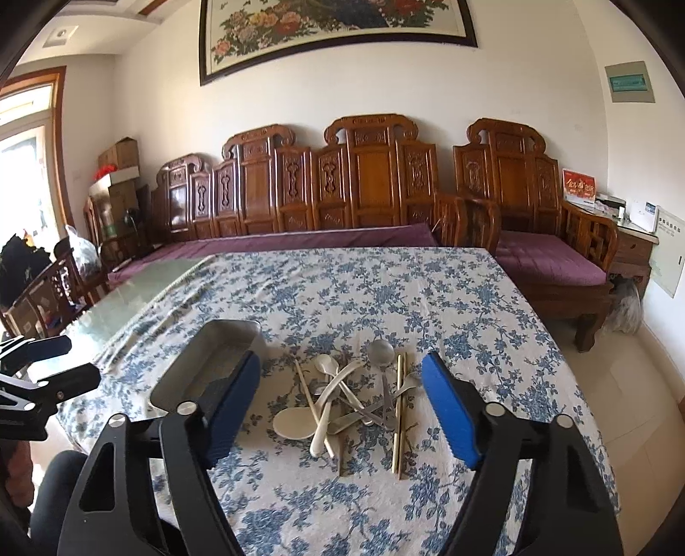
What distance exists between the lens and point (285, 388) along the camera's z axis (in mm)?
361

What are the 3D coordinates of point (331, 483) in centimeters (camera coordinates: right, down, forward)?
(-1.1, 21.2, 22.9)

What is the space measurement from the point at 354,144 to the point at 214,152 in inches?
38.54

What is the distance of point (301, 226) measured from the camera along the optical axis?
1.497 metres

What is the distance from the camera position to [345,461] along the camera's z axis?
0.254 metres

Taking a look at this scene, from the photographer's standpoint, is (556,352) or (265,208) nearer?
(556,352)

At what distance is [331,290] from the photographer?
0.607 m

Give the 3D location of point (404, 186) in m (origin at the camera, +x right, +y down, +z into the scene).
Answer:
(0.342, -0.551, 1.321)

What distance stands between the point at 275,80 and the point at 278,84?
3.6cm

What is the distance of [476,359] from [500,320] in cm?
13.0

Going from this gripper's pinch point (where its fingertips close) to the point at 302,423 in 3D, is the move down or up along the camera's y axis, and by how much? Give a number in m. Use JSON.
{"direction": "down", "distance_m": 0.128}

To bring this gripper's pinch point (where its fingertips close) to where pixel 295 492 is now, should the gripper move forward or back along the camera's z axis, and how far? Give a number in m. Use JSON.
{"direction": "forward", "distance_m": 0.090}

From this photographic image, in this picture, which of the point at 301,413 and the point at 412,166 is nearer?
the point at 301,413

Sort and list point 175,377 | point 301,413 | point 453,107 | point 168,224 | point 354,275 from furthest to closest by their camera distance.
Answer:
point 168,224 → point 453,107 → point 354,275 → point 175,377 → point 301,413

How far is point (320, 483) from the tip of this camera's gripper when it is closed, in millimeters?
204

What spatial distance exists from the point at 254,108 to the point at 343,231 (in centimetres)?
101.1

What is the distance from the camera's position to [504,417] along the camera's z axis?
0.066 metres

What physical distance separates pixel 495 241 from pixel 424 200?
60.5 cm

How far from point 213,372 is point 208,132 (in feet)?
5.767

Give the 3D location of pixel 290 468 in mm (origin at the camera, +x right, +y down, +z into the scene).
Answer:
(-58, 207, 247)

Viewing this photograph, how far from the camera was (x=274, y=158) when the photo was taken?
55.65 inches

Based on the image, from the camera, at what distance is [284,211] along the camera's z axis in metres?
1.493

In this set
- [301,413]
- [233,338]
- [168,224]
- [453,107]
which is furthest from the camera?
[168,224]

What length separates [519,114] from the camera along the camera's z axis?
3.378 feet

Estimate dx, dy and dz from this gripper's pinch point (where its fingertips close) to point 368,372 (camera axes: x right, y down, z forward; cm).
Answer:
(4.0, 8.8, 24.9)

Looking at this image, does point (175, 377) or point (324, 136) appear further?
point (324, 136)

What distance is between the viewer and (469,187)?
124.6cm
